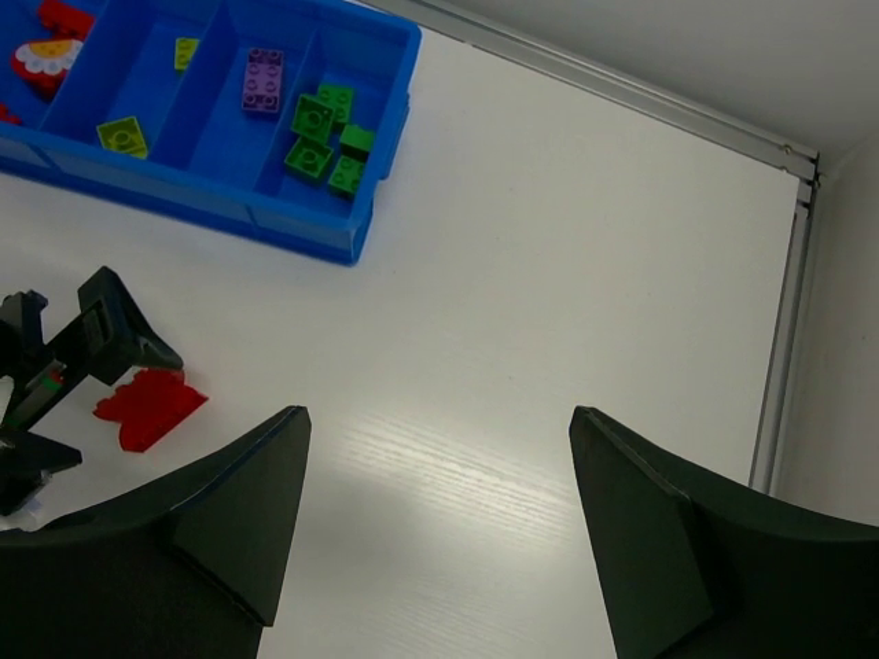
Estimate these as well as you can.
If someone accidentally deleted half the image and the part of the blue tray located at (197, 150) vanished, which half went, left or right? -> left
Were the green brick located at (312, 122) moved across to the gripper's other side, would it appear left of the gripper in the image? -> no
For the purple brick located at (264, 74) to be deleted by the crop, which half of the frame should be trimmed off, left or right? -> left
